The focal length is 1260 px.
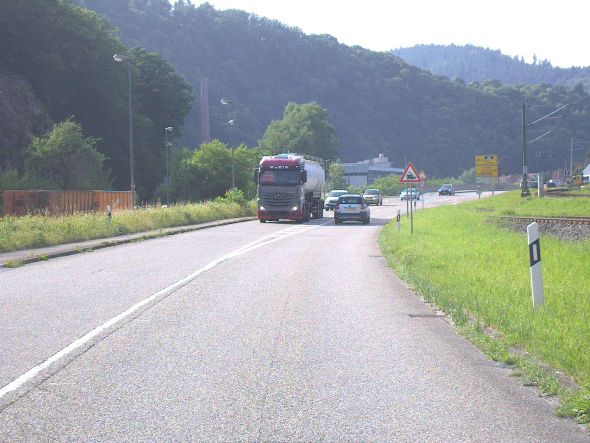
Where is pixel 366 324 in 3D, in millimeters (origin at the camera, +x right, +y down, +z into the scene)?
(877, 1254, 15464)

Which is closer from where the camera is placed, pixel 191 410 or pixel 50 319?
pixel 191 410

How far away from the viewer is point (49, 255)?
100 ft

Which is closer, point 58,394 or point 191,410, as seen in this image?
point 191,410

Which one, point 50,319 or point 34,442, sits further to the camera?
point 50,319

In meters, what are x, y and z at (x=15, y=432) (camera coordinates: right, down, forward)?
(-1.85, 1.39, 8.37)

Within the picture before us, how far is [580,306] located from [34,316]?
682 cm

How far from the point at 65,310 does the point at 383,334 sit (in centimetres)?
486

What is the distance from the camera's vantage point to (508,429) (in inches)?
332

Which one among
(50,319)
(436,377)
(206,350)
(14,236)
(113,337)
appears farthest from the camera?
(14,236)

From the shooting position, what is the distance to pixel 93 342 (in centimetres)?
1343

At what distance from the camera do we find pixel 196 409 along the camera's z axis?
9.29m

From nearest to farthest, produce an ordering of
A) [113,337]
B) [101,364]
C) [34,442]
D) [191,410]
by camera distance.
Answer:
[34,442] → [191,410] → [101,364] → [113,337]

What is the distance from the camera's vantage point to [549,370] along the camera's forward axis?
1062 cm

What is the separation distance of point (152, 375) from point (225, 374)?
25.0 inches

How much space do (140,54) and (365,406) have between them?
173ft

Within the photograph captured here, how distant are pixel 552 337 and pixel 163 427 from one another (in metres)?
4.80

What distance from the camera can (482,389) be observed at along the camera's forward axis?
10229mm

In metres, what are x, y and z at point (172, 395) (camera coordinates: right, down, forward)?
(-0.97, 1.36, 9.94)

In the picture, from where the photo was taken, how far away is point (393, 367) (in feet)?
37.7

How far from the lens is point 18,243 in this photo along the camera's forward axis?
108ft

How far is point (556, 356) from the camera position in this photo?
36.5 ft

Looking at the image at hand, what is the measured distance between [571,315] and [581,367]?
277cm
